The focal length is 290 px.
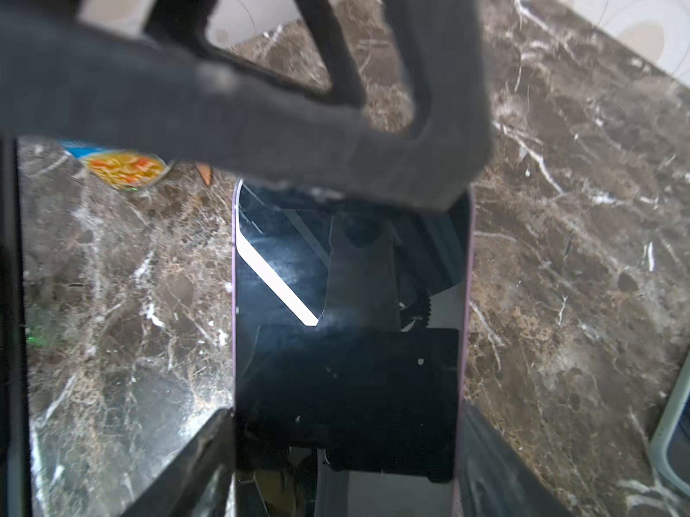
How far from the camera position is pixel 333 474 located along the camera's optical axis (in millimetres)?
84

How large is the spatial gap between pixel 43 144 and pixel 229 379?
37.1 cm

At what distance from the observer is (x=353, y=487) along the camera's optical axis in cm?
8.4

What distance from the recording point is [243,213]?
8.5 centimetres

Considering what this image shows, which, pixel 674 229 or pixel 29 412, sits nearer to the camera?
pixel 29 412

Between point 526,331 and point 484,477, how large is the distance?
0.634 ft

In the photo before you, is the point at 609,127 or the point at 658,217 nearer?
the point at 658,217

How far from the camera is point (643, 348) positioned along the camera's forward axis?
0.724 ft

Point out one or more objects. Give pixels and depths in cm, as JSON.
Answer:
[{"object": "phone", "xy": [348, 313], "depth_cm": 8.3}]

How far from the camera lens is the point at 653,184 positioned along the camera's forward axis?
0.896ft

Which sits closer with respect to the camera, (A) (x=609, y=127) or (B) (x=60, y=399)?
(B) (x=60, y=399)

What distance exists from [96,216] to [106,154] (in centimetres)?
7.4

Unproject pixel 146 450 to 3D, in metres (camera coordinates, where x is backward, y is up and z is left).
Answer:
(-0.217, -0.135, 0.149)

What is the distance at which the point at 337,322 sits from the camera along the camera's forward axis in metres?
0.08

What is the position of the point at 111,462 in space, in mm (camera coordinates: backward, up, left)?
(-216, -142, 174)

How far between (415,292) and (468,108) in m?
0.05

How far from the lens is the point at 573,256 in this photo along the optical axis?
252 mm

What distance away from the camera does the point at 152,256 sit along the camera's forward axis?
0.919 ft
